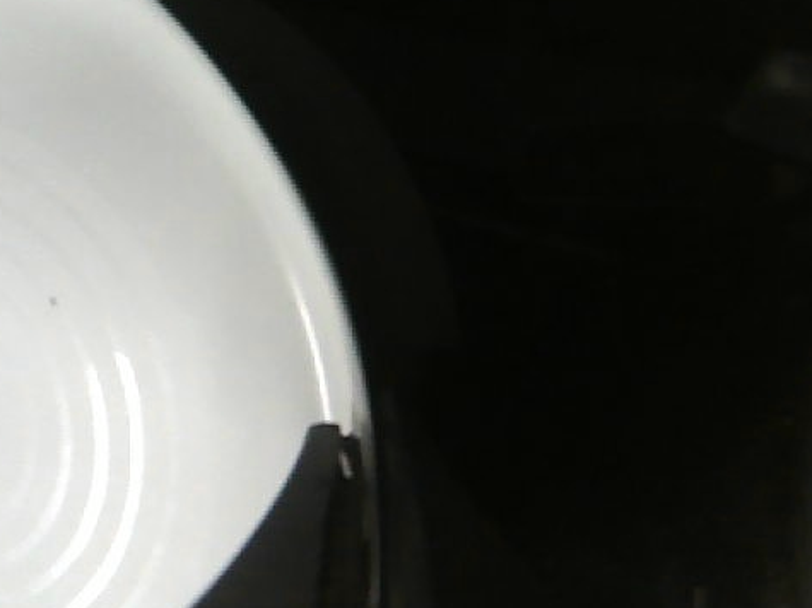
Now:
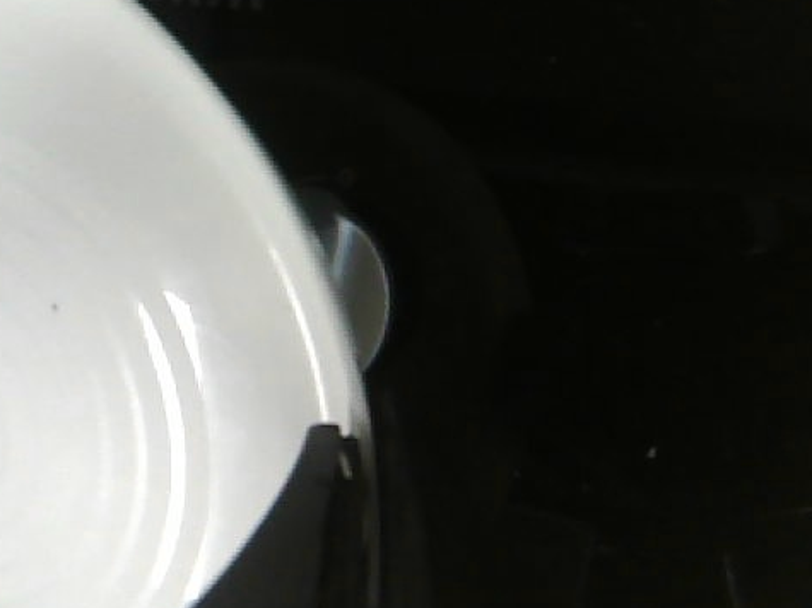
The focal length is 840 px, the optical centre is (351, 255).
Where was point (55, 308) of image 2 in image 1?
moved
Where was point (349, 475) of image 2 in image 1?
on the gripper
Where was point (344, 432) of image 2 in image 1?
on the gripper
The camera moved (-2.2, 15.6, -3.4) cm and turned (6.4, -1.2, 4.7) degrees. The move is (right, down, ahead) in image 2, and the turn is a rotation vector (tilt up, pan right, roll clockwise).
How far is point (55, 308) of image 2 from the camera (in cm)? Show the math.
In image 1: it moved, so can't triangulate
Estimated depth ≈ 13.6 cm
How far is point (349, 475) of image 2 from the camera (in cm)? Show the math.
In image 1: it moves with the camera, so can't triangulate
Estimated depth ≈ 9.6 cm
